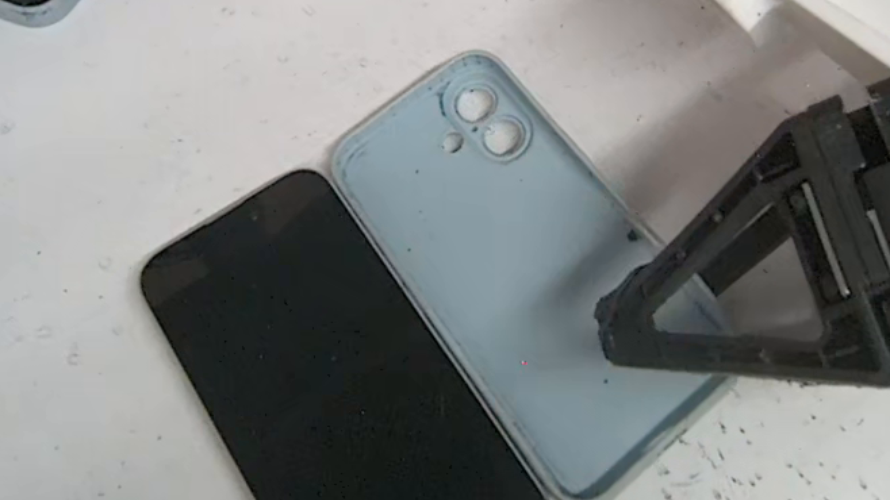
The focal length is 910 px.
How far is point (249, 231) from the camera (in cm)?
31.4
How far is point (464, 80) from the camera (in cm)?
36.1
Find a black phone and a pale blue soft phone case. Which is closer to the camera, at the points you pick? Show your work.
Black phone: at (398, 496), depth ≈ 27.4 cm
Pale blue soft phone case: at (506, 238), depth ≈ 32.6 cm
Compare the depths: 27.4 < 32.6
Closer to the camera: black phone
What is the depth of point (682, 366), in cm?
24.8
